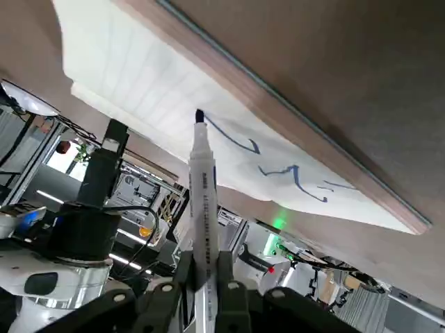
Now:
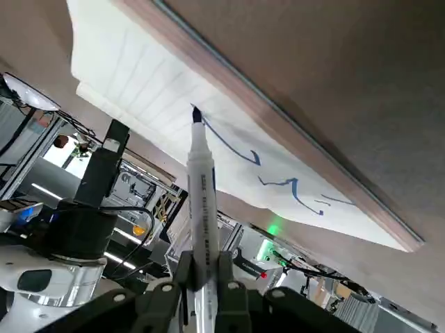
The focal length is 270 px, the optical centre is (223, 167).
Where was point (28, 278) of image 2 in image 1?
[34, 282]
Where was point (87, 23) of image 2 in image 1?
[74, 16]
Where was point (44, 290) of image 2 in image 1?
[51, 293]
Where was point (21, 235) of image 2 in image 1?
[25, 239]
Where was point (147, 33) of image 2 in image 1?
[134, 20]
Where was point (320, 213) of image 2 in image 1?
[324, 200]
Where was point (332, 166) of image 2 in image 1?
[332, 149]
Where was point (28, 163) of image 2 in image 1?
[31, 170]
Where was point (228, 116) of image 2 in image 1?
[223, 103]
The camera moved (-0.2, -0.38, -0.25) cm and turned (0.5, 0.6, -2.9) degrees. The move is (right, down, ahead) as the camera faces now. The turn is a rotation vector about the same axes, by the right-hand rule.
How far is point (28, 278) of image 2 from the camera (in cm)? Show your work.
Match in image 1: (34, 282)
Lens distortion: small
Without the rotation = (34, 282) rotated by (-0.5, -0.6, 2.9) degrees = (23, 276)
Parallax in x = 23 - 28 = -5 px, too small to triangulate
Depth ≈ 26.7 cm
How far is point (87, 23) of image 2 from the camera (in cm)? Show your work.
Match in image 1: (74, 16)
Lens distortion: small
Without the rotation = (74, 16) rotated by (-0.5, -0.6, 2.9) degrees = (79, 11)
Parallax in y = 11 - 23 = -12 px
Pixels from centre = 11 - 167 = -156 px
Depth = (focal length × move down - pixels from centre × move ahead) / parallax = (270 × (-0.38) - (-156) × (-0.25)) / (-12) = (-102.6 - 39) / (-12) = -141.6 / (-12) = 11.8 cm
